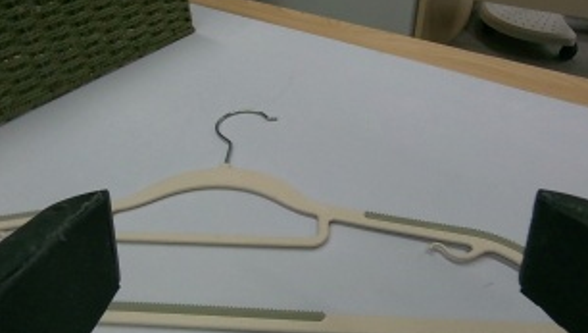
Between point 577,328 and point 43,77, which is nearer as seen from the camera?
point 577,328

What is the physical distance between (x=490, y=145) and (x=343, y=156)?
114 millimetres

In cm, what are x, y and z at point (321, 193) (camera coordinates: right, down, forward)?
(1.9, 1.9, 29.2)

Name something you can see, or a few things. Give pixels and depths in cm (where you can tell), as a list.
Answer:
- hook (220, 128): 35.9 cm
- hanger (258, 243)

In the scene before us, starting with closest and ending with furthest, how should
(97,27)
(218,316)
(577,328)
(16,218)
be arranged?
1. (577,328)
2. (218,316)
3. (16,218)
4. (97,27)

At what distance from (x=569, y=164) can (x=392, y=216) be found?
14.3cm

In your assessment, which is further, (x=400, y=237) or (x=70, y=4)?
(x=70, y=4)

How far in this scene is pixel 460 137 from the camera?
334mm

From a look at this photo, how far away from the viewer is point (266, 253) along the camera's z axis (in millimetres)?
253

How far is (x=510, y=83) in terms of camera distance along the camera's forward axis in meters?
0.431

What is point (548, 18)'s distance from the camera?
1701 millimetres

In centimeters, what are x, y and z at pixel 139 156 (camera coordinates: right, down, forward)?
(-12.4, -0.8, 33.2)

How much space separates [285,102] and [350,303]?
8.30 inches

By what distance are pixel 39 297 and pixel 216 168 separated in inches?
9.95

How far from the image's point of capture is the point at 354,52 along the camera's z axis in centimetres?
45.5

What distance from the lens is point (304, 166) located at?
31.5 centimetres

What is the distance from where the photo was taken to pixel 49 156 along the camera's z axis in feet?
1.101

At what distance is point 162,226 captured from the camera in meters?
0.274
